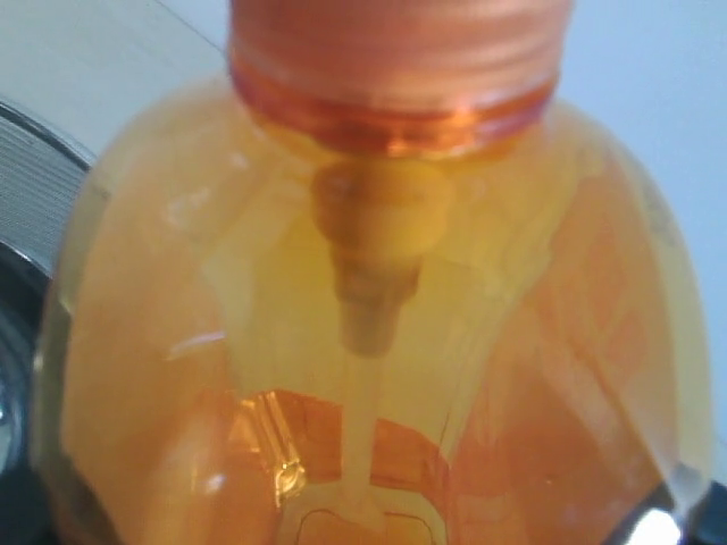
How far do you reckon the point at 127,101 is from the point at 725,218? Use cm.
Approx. 38.2 centimetres
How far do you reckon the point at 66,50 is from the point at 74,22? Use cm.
Approx. 3.5 centimetres
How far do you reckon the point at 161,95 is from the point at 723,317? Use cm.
Approx. 41.0 centimetres
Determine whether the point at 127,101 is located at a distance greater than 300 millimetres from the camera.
Yes
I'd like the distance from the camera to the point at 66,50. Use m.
Approx. 0.361 metres
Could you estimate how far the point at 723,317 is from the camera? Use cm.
Approx. 38.6 centimetres
